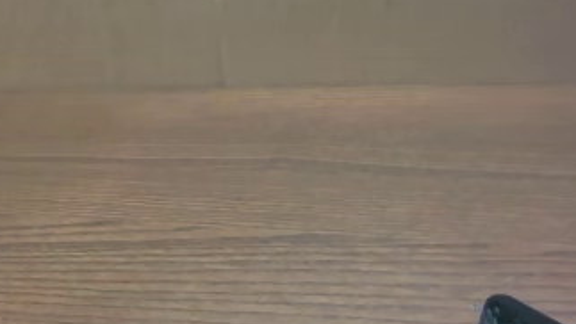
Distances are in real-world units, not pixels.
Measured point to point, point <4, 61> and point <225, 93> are 29 cm apart.
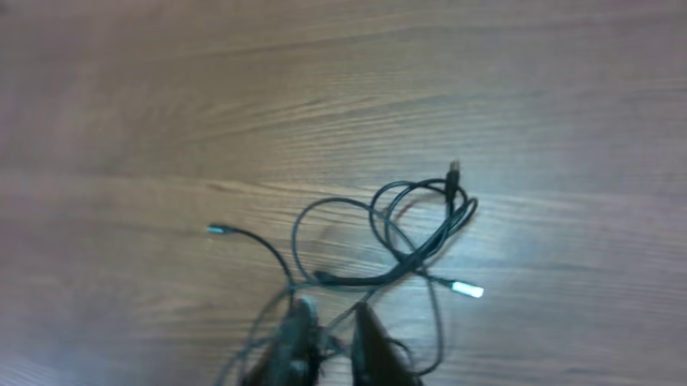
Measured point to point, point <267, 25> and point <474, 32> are 30 cm apart.
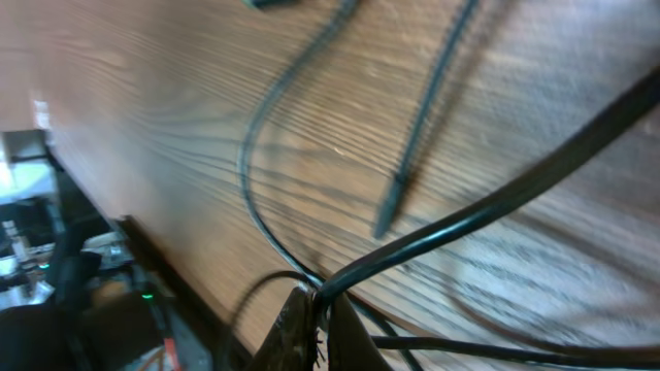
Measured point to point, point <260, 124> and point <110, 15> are 24 cm apart.
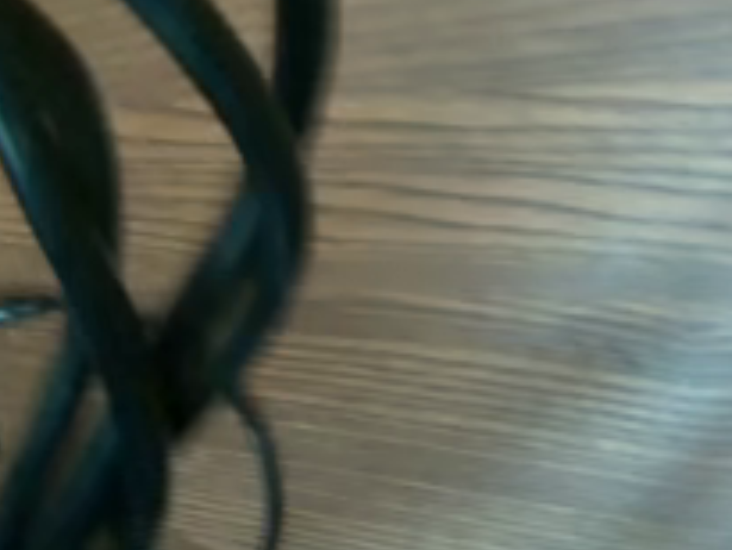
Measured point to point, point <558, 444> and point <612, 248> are 6 cm apart.
